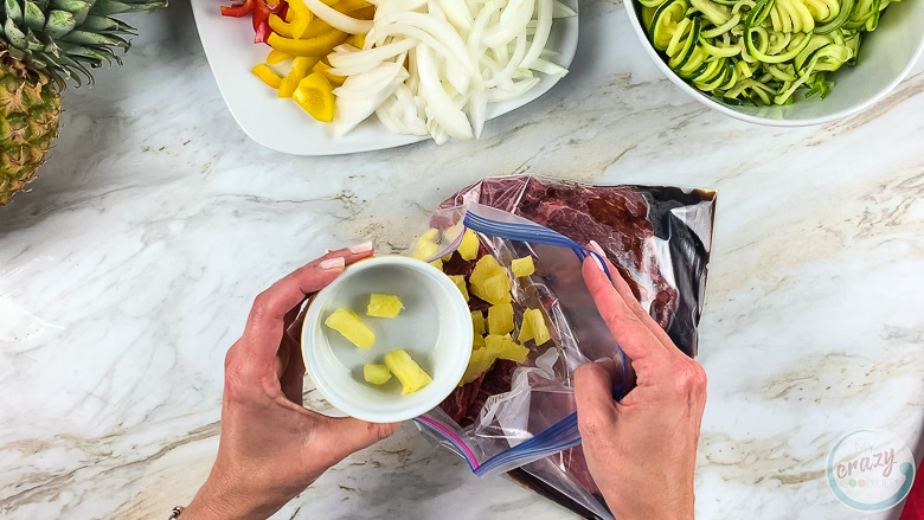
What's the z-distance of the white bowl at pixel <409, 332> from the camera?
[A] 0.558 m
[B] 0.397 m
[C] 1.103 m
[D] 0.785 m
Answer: A
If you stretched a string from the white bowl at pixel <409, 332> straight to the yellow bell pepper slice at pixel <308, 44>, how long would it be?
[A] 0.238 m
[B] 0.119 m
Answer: A
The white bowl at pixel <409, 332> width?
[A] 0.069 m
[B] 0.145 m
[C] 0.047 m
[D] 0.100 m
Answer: D
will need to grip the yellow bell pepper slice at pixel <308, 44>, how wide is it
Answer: 0.012 m.
